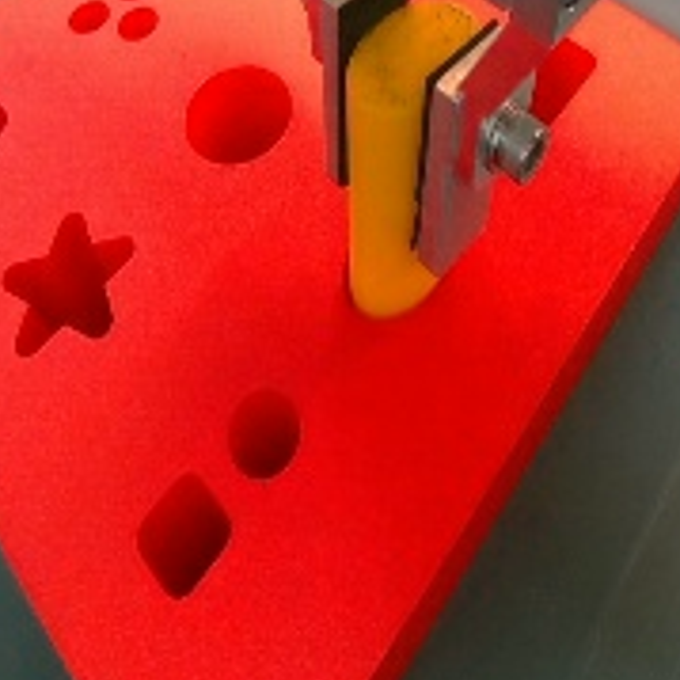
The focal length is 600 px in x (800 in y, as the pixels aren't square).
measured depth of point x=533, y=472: 19.1cm
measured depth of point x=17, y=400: 15.6cm
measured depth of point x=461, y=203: 13.0cm
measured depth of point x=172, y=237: 17.5cm
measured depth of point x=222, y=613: 13.2cm
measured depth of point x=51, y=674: 17.7cm
